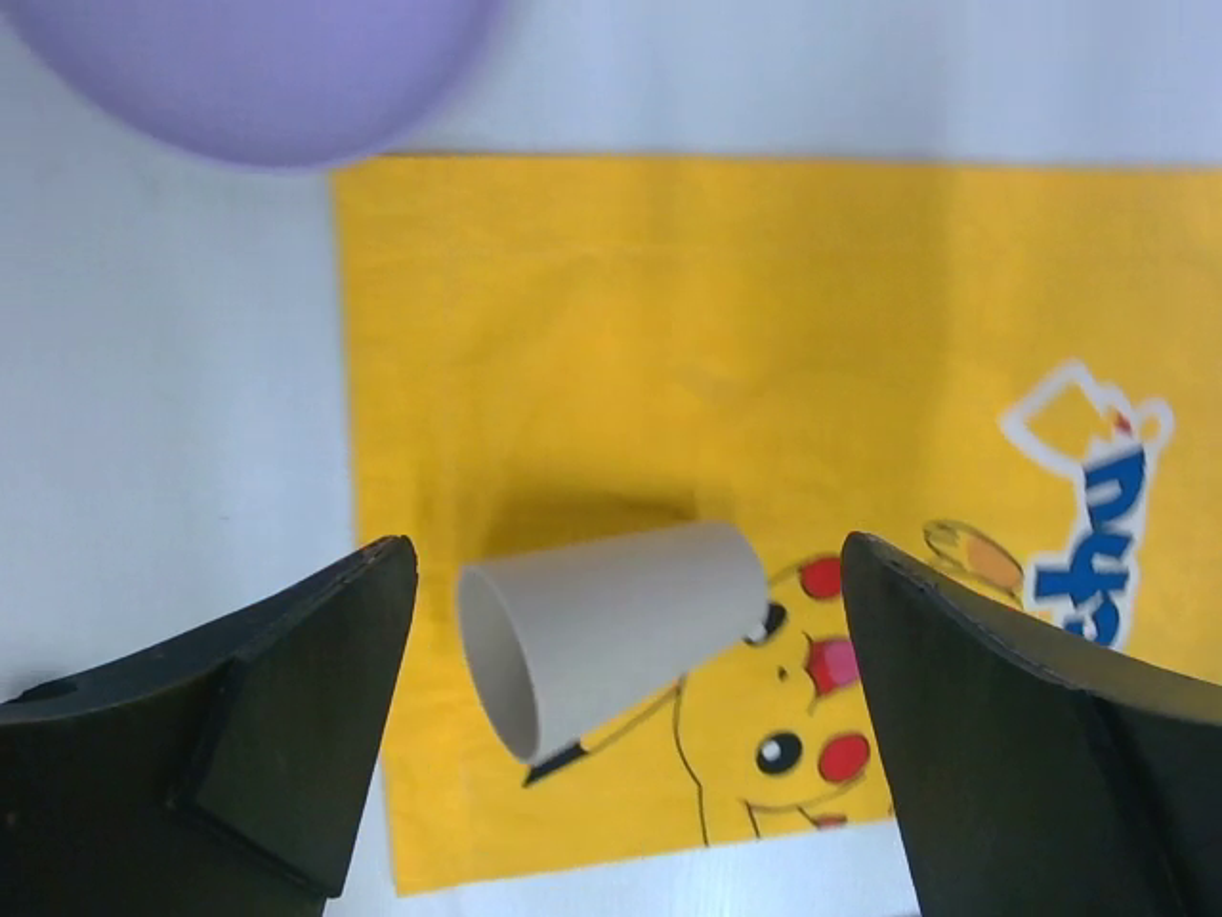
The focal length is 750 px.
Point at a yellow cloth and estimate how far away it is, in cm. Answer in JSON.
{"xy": [804, 352], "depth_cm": 38.6}
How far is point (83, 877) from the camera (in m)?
0.064
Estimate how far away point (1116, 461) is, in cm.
44.1
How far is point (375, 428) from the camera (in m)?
0.352
